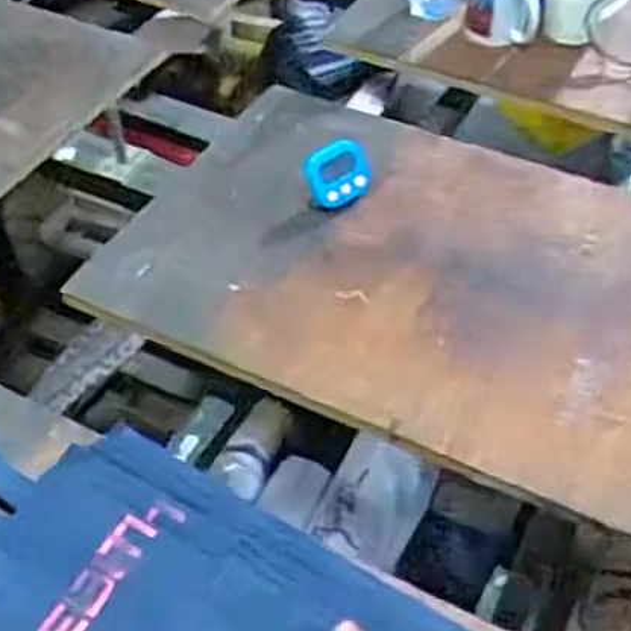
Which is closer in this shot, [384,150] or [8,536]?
[8,536]

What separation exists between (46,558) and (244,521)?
14.8cm

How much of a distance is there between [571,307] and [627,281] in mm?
67

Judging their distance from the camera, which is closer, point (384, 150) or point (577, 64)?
point (384, 150)

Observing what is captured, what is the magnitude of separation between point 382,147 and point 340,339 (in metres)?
0.261

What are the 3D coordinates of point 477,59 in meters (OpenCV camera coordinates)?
(0.216, -0.342, 1.212)

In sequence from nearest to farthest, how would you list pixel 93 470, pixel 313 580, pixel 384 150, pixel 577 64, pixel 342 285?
pixel 313 580, pixel 93 470, pixel 342 285, pixel 384 150, pixel 577 64

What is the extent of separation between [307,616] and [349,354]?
25.3 centimetres

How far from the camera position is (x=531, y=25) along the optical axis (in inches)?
47.89

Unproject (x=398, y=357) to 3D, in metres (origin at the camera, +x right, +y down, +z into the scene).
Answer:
(0.076, 0.038, 0.847)

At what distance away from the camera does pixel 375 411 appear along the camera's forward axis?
0.805 metres

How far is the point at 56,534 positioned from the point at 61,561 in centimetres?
2.3

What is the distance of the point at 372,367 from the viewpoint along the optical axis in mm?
836

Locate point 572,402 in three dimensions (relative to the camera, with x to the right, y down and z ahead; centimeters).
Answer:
(22.3, 7.5, 79.5)

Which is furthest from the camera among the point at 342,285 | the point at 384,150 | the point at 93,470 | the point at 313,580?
the point at 384,150

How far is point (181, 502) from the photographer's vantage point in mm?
719

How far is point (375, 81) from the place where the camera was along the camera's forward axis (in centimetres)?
186.8

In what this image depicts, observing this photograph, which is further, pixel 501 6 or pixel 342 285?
pixel 501 6

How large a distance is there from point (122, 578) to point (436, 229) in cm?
46.0

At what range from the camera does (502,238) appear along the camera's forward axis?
933 mm

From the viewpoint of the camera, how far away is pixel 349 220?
0.987m

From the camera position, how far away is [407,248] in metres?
0.933

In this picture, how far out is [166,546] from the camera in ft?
2.245
